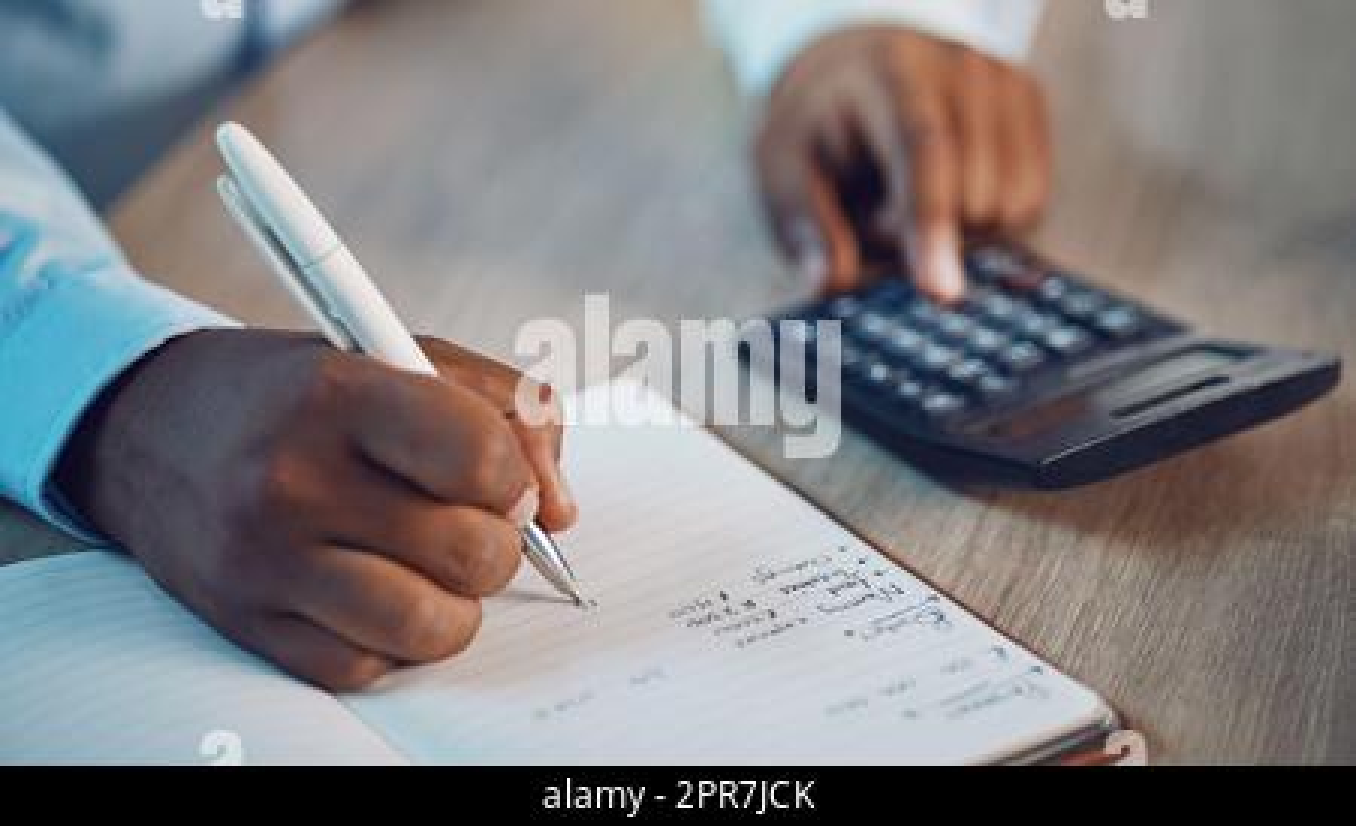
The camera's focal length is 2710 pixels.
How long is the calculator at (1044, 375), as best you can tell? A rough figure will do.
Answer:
15 centimetres
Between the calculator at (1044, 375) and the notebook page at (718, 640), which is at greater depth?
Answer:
The calculator
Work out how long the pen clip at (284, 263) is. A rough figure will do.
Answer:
5 centimetres
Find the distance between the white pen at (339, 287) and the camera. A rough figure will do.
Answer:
57 centimetres
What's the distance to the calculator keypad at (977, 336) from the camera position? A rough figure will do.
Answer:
69 centimetres
